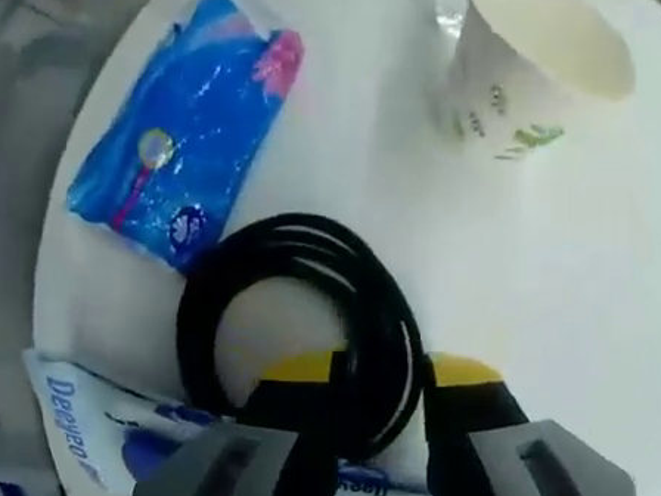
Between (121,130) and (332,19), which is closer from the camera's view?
(121,130)

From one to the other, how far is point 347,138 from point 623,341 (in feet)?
0.644

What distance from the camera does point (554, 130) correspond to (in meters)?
0.086

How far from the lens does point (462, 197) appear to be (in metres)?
0.135

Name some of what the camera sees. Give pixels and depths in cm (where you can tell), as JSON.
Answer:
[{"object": "white packet", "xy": [78, 436]}, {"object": "cup", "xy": [528, 59], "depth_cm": 6.2}, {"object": "coiled black cable", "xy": [298, 318]}]

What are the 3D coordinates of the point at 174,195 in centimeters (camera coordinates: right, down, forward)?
(-7.1, -2.1, 12.8)

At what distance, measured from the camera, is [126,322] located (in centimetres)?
13.7

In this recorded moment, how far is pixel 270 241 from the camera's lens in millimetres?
133

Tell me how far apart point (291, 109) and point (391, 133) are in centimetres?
5.3

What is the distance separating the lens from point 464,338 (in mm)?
126

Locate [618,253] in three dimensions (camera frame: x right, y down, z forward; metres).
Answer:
(0.164, 0.008, 0.124)

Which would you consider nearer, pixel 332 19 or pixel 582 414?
pixel 582 414

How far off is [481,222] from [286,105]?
0.113 metres

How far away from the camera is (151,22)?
170 millimetres

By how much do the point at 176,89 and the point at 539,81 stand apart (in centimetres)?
15.2

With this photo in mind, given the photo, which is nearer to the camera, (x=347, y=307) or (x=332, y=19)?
(x=347, y=307)

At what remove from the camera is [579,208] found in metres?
0.130

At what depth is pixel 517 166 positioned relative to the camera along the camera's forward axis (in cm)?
13.5
